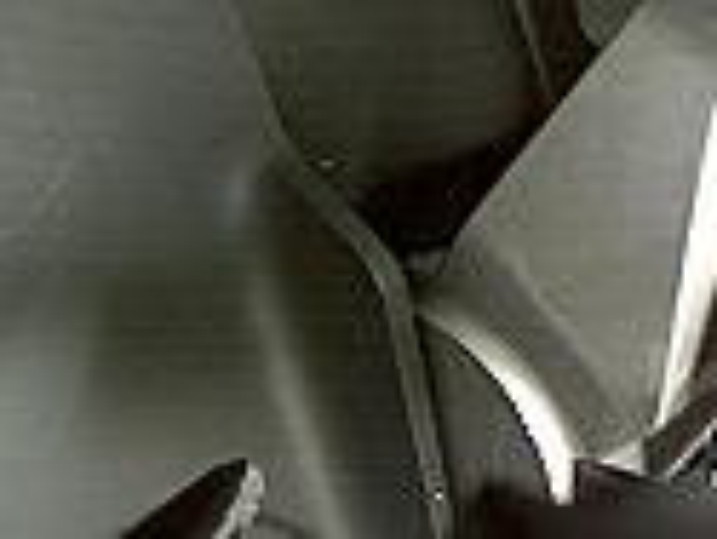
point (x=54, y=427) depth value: 15.2 centimeters.
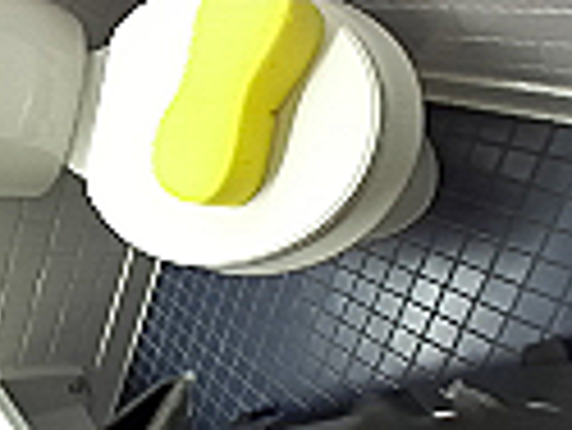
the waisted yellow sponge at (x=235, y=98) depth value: 37.5 centimeters.
